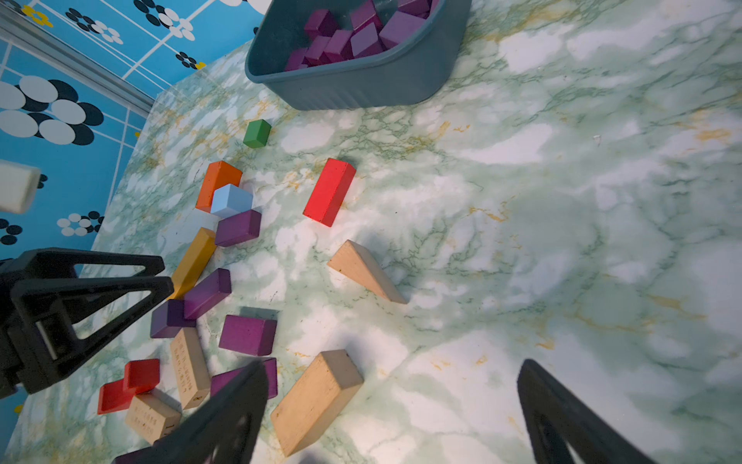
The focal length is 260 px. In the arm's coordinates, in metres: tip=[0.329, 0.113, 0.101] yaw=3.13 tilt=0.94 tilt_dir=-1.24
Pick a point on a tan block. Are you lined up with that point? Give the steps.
Tan block: at (307, 410)
Where the gripper would land if lowered vertically: (444, 361)
Offset right in the picture ≈ -0.087 m
Offset up in the picture ≈ -0.028 m
Picture right, in the arm's axes = (cos(yaw), sin(yaw)) = (cos(3.13), sin(3.13)) = (-1.000, 0.012)
Picture up, in the arm's axes = (-sin(yaw), cos(yaw)) = (-0.012, -1.000)
Move = offset right * picture right + offset up * picture up = -0.087 * (-1.000, 0.012) + (-0.028) * (-0.012, -1.000) = (0.087, 0.027) m
New position = tip + move = (0.329, 0.113) + (0.087, 0.027) = (0.416, 0.140) m
Length of the move = sqrt(0.087^2 + 0.027^2) = 0.091 m
Lined up (within 0.02 m)? 0.091 >= 0.02, so no
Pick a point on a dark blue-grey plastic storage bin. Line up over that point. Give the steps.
Dark blue-grey plastic storage bin: at (400, 76)
Where the gripper would land if lowered vertically: (444, 361)
Offset right in the picture ≈ -0.008 m
Offset up in the picture ≈ 0.197 m
Picture right, in the arm's axes = (cos(yaw), sin(yaw)) = (cos(3.13), sin(3.13)) = (-1.000, 0.012)
Picture up, in the arm's axes = (-sin(yaw), cos(yaw)) = (-0.012, -1.000)
Move = offset right * picture right + offset up * picture up = -0.008 * (-1.000, 0.012) + 0.197 * (-0.012, -1.000) = (0.006, -0.197) m
New position = tip + move = (0.329, 0.113) + (0.006, -0.197) = (0.335, -0.084) m
Length of the move = sqrt(0.006^2 + (-0.197)^2) = 0.197 m
Lined up before moving (within 0.02 m)? 0.197 >= 0.02, so no
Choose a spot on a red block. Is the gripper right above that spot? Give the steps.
Red block: at (336, 178)
Where the gripper would land if lowered vertically: (444, 361)
Offset right in the picture ≈ -0.087 m
Offset up in the picture ≈ 0.145 m
Picture right, in the arm's axes = (cos(yaw), sin(yaw)) = (cos(3.13), sin(3.13)) = (-1.000, 0.012)
Picture up, in the arm's axes = (-sin(yaw), cos(yaw)) = (-0.012, -1.000)
Move = offset right * picture right + offset up * picture up = -0.087 * (-1.000, 0.012) + 0.145 * (-0.012, -1.000) = (0.085, -0.146) m
New position = tip + move = (0.329, 0.113) + (0.085, -0.146) = (0.414, -0.033) m
Length of the move = sqrt(0.085^2 + (-0.146)^2) = 0.169 m
Lined up (within 0.02 m)? 0.169 >= 0.02, so no
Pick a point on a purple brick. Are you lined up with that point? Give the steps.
Purple brick: at (248, 334)
Where the gripper would land if lowered vertically: (444, 361)
Offset right in the picture ≈ -0.174 m
Offset up in the picture ≈ 0.016 m
Picture right, in the arm's axes = (cos(yaw), sin(yaw)) = (cos(3.13), sin(3.13)) = (-1.000, 0.012)
Picture up, in the arm's axes = (-sin(yaw), cos(yaw)) = (-0.012, -1.000)
Move = offset right * picture right + offset up * picture up = -0.174 * (-1.000, 0.012) + 0.016 * (-0.012, -1.000) = (0.174, -0.018) m
New position = tip + move = (0.329, 0.113) + (0.174, -0.018) = (0.503, 0.095) m
Length of the move = sqrt(0.174^2 + (-0.018)^2) = 0.175 m
Lined up (within 0.02 m)? 0.175 >= 0.02, so no
